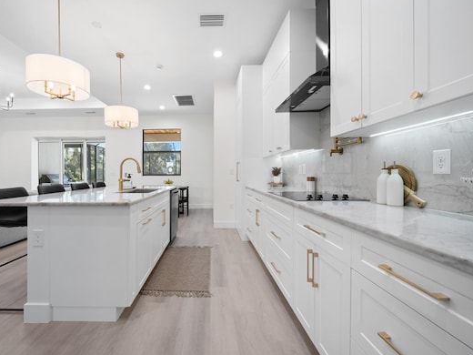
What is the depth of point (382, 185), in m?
1.453
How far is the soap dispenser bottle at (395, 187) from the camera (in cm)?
135.4
